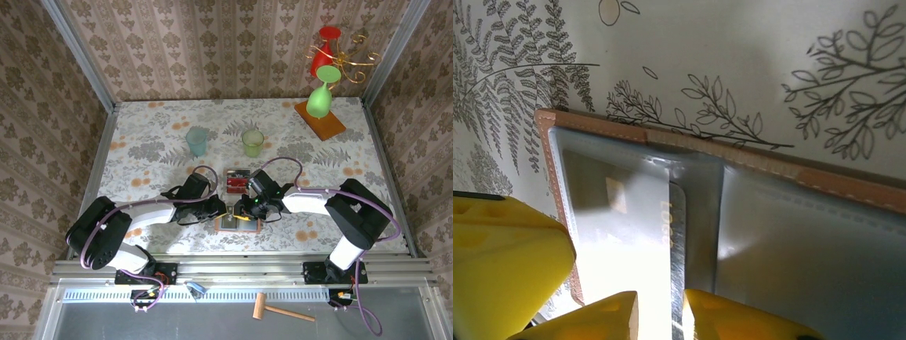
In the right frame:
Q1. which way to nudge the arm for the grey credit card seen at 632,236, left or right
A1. left

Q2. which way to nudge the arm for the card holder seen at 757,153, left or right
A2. right

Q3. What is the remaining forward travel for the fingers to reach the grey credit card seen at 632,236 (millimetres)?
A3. approximately 24mm

